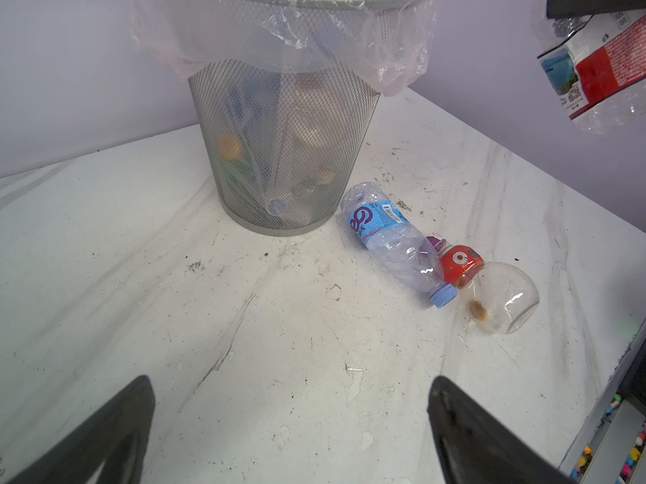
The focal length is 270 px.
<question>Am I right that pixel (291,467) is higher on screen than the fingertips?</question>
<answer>no</answer>
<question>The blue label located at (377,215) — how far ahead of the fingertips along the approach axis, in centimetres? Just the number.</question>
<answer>29.4</answer>
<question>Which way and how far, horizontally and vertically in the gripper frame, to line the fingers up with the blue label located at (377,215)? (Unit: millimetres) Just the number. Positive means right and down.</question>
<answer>[+123, +59]</answer>
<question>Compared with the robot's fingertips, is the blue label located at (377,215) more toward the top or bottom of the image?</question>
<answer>top</answer>
